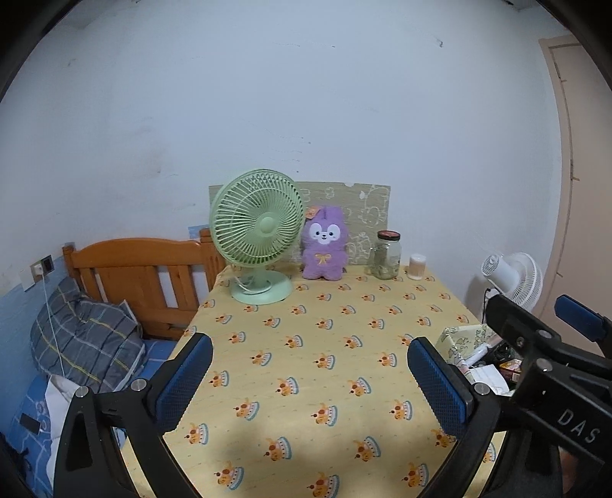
how far away is the spot at pixel column 377, row 145 from the camera in this shot 25.8 inches.
How far does the camera sit from the spot at pixel column 221, row 184? 27.1 inches.
camera to the spot at pixel column 217, row 261 distance pls 29.8 inches.
